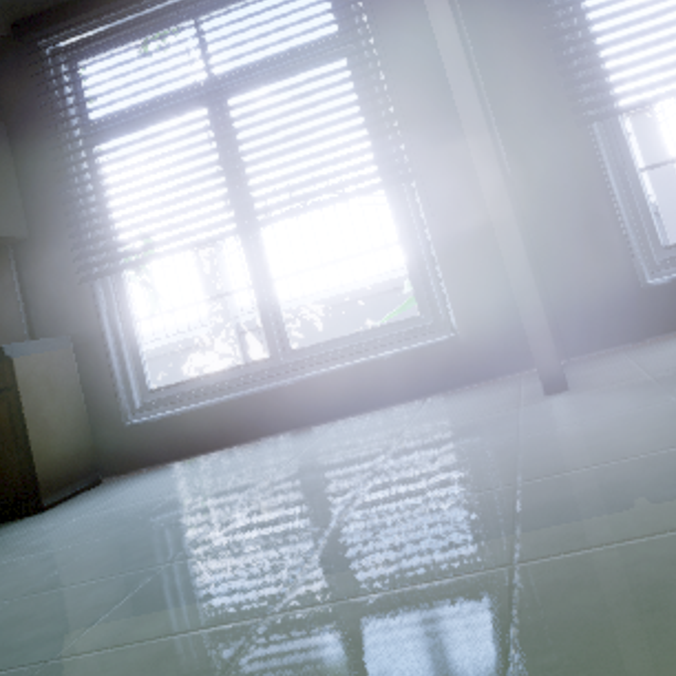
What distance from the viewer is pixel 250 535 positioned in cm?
217

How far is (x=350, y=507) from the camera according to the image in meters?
2.15

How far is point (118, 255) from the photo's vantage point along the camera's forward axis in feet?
13.7

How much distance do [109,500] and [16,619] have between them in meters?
1.56

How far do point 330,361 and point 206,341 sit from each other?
24.0ft

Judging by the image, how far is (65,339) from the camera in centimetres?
424

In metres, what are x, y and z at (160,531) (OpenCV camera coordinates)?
(-0.59, 0.63, 2.59)

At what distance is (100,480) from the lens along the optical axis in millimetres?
4301

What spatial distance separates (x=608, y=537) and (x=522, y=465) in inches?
25.8

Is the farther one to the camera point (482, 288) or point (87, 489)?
point (87, 489)

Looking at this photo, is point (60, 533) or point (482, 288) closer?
point (60, 533)

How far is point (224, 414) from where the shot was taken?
415 centimetres

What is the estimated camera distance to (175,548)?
2.29m

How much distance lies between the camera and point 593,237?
139 inches

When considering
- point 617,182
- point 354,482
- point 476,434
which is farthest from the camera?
point 617,182

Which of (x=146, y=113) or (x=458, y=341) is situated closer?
(x=458, y=341)

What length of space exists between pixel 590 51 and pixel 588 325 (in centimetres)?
141

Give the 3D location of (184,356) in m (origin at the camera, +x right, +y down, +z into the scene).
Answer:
(-2.31, 0.20, 11.15)

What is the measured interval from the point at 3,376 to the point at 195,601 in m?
2.52

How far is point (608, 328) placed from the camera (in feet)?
11.7

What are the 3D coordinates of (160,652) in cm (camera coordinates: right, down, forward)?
(-34, 59, 152)

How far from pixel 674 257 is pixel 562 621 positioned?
2.81 meters

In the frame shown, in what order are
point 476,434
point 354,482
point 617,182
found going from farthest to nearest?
point 617,182 > point 476,434 > point 354,482
